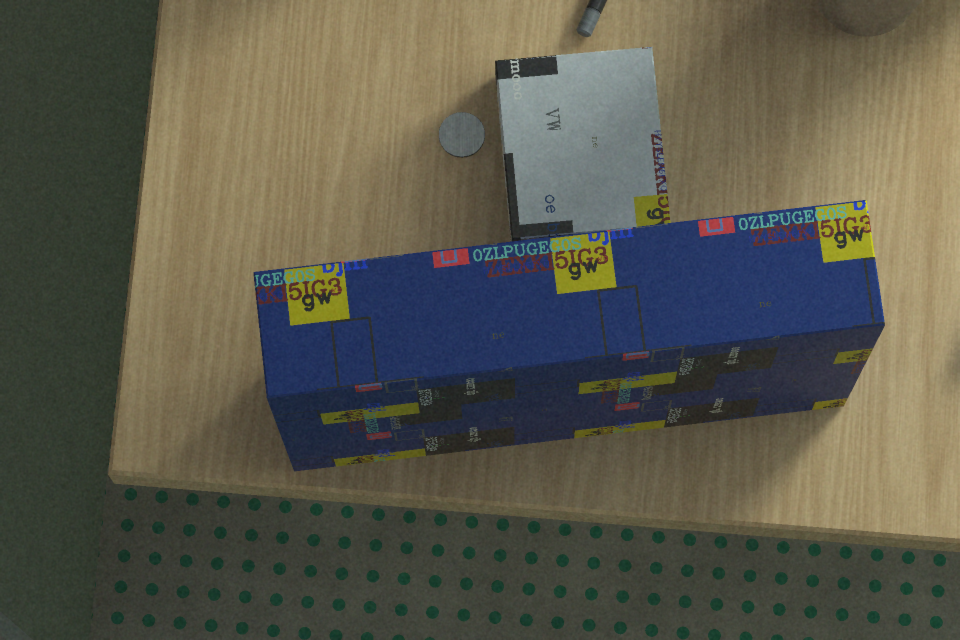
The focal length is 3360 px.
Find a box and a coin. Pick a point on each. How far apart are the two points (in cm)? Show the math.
Box: pixel (581, 143), depth: about 158.1 cm
Coin: pixel (461, 134), depth: about 160.8 cm
Difference across the image: about 5.7 cm
Depth difference = 160.8 - 158.1 = 2.7 cm
Total distance = sqrt(difference across the image^2 + depth difference^2) = sqrt(5.7^2 + 2.7^2) = 6.3 cm
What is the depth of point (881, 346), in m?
1.586
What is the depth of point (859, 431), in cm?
157.7
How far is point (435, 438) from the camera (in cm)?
153.5
